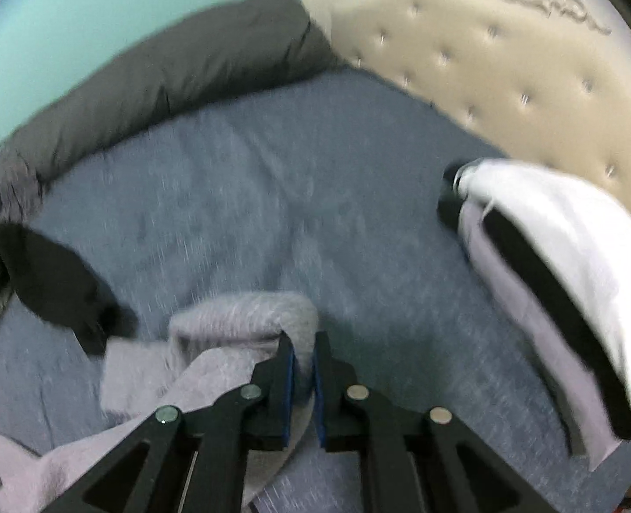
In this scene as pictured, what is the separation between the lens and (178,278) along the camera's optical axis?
0.303 metres

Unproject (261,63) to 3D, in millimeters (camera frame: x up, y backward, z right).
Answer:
(466, -518, -122)

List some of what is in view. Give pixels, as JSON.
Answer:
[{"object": "cream tufted headboard", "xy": [500, 70]}]

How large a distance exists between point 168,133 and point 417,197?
54.2 cm

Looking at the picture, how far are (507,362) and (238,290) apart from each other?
323 mm

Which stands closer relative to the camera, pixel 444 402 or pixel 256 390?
pixel 256 390

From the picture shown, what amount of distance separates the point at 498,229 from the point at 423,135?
0.323 m

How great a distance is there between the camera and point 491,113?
15.70 inches

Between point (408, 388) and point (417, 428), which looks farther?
point (408, 388)

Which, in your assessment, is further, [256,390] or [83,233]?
[83,233]

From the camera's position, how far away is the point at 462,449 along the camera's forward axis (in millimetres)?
49

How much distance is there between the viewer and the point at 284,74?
57.0cm

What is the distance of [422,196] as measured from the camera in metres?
0.384

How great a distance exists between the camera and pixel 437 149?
453 millimetres

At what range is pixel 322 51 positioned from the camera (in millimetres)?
567

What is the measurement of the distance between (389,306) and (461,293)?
0.096 m

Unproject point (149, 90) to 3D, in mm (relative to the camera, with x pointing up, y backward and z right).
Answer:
(398, -457, -378)

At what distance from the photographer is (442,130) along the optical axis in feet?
1.599
